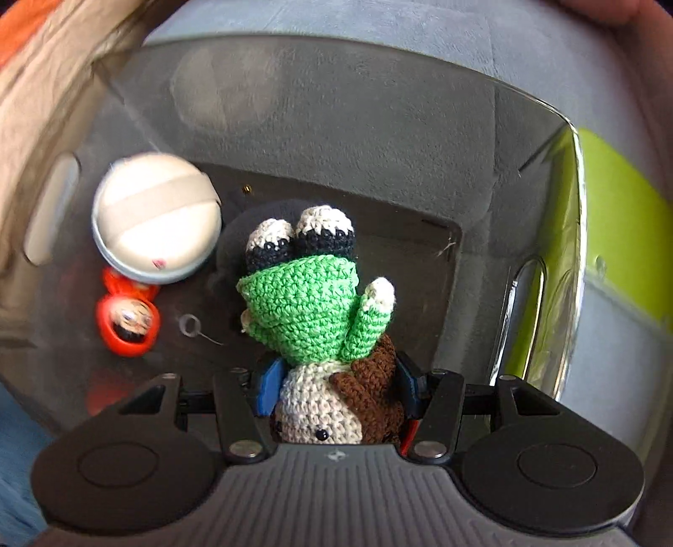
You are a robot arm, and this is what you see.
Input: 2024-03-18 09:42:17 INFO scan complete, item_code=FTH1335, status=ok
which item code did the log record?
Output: FTH1335
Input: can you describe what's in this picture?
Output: a black gripper is reaching into a clear plastic bin and holding a crocheted doll with a green outfit and brown hair, feet pointing up. also in the bin are a round cream pad with a strap across it, a small red figurine with a painted face, and a little ring. the bin sits on a greyish surface with something bright green off to the right.
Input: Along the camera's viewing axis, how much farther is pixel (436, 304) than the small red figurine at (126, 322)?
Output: Relative to the camera, pixel (436, 304) is deeper than the small red figurine at (126, 322) by 0.049 meters.
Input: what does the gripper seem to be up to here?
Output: moving a doll into or out of a bin
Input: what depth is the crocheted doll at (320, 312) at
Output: From the look of it, the crocheted doll at (320, 312) is 0.118 meters from the camera.
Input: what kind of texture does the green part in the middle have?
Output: bumpy crochet stitches
